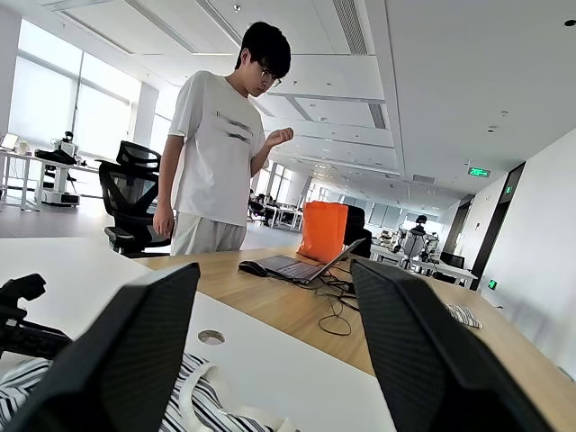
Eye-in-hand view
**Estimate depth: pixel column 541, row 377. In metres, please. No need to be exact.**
0.69 m

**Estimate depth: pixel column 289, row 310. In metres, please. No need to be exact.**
0.66 m

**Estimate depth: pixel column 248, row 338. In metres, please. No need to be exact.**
0.49 m

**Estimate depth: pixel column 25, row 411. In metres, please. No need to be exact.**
0.04 m

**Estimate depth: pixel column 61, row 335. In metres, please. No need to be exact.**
0.33 m

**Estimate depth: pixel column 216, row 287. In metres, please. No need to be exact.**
0.69 m

